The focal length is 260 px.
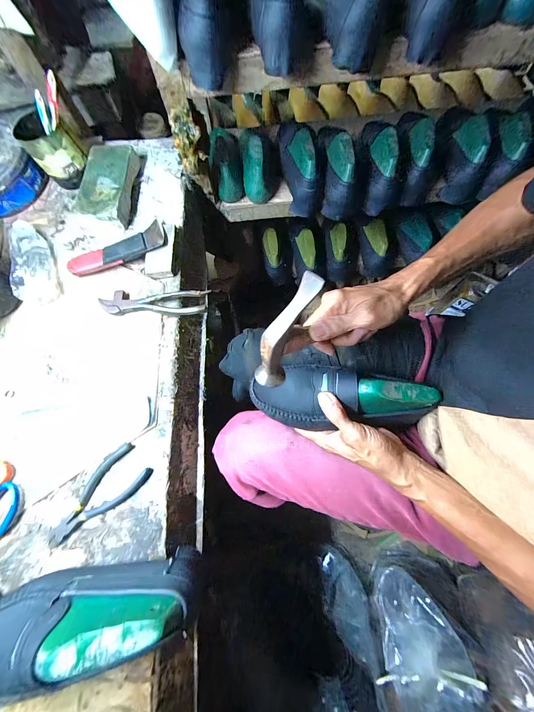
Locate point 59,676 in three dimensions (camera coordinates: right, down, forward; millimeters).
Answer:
(-180, 277, 224)

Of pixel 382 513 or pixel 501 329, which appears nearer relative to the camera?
pixel 501 329

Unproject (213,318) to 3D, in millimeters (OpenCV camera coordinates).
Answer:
(-216, -151, 1055)

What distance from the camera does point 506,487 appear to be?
10.44 inches

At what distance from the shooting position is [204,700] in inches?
22.89

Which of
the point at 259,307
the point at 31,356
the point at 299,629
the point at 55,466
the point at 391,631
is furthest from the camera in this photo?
the point at 259,307

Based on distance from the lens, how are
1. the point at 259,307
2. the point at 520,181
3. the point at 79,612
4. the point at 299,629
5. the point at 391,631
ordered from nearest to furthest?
the point at 79,612
the point at 520,181
the point at 391,631
the point at 299,629
the point at 259,307

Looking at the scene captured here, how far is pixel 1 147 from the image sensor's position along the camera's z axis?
0.513m

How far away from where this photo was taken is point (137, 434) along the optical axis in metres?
0.384

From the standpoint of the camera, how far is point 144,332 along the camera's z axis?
1.420 feet

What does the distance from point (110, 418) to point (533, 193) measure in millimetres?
606

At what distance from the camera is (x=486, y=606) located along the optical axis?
1.888ft

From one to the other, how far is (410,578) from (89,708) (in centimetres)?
52.6

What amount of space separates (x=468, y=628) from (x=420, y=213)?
1030 mm

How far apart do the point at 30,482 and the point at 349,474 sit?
1.489ft

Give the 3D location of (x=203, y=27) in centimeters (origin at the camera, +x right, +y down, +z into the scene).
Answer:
(-8.5, -43.9, 34.6)

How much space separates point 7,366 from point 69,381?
12.1 centimetres

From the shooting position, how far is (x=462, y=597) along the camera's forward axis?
0.608m

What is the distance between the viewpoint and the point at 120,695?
0.288 metres

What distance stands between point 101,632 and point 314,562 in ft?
2.139

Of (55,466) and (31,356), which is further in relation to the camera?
(31,356)

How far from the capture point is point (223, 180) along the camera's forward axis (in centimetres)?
58.9
